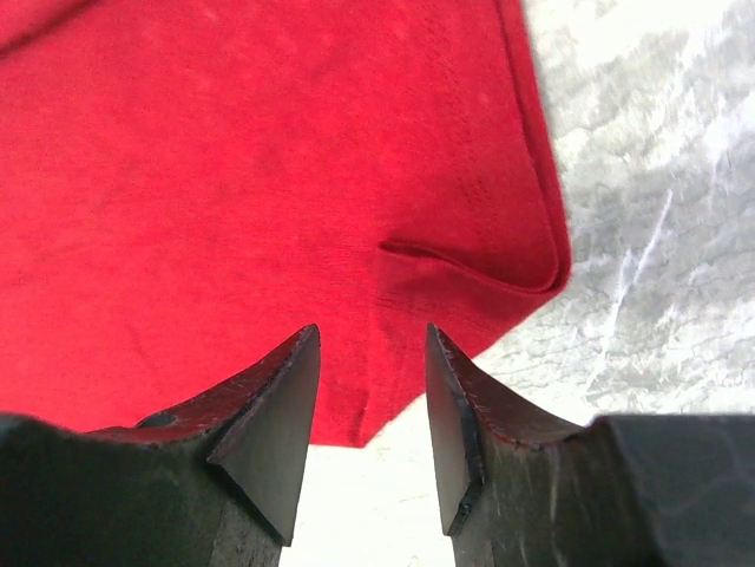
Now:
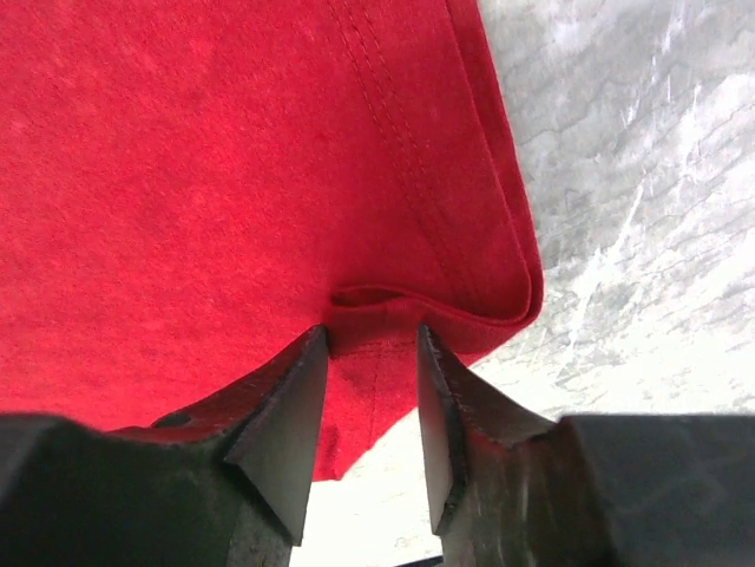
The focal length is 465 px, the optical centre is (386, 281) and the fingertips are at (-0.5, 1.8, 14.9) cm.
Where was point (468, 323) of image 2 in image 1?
[495, 287]
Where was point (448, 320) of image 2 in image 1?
[476, 283]
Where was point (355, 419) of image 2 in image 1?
[385, 376]
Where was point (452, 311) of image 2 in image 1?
[480, 276]
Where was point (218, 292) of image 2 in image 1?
[302, 232]
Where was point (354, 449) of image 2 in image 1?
[382, 410]
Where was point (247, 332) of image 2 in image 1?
[315, 273]
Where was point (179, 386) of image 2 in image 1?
[256, 315]
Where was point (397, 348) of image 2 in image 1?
[428, 307]
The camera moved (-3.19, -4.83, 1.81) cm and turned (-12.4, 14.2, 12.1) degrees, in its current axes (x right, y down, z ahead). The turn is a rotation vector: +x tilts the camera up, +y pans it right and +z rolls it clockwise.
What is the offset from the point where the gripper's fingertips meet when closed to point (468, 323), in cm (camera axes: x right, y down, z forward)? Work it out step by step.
In image 1: (495, 287)
Lens distortion: small
With the camera's turn undone = (495, 287) rotated by (12.4, -14.2, -12.1) degrees = (368, 175)
Shift in y = 175 - 323 = -148 px
Pixels from centre = 175 - 281 = -106 px
Depth = (focal length * move down - pixels from centre * move ahead) / shift = (465 * (-4.83) - (-106) * 1.81) / (-148) = (-2245.95 - (-191.86)) / (-148) = -2054.09 / (-148) = 13.9 cm
Right of the camera = (x - centre x) * depth / focal length = (468 - 386) * 13.9 / 465 = 2.5 cm
Down from the camera = (y - centre y) * depth / focal length = (323 - 281) * 13.9 / 465 = 1.3 cm
From the fingertips = (right, down, depth) - fingertips = (2.5, 1.3, 13.9) - (-0.5, 1.8, 14.9) = (3.0, -0.5, -1.0) cm
Between the fingers? maybe
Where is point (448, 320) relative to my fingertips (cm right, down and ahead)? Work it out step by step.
In image 1: (476, 283)
Lens distortion: small
With the camera's turn undone = (476, 283) rotated by (12.4, -14.2, -12.1) degrees = (348, 175)
Shift in y = 175 - 320 = -145 px
Pixels from centre = 175 - 281 = -106 px
Depth = (focal length * move down - pixels from centre * move ahead) / shift = (465 * (-4.83) - (-106) * 1.81) / (-145) = (-2245.95 - (-191.86)) / (-145) = -2054.09 / (-145) = 14.2 cm
Right of the camera = (x - centre x) * depth / focal length = (448 - 386) * 14.2 / 465 = 1.9 cm
Down from the camera = (y - centre y) * depth / focal length = (320 - 281) * 14.2 / 465 = 1.2 cm
From the fingertips = (right, down, depth) - fingertips = (1.9, 1.2, 14.2) - (-0.5, 1.8, 14.9) = (2.4, -0.6, -0.7) cm
Between the fingers? maybe
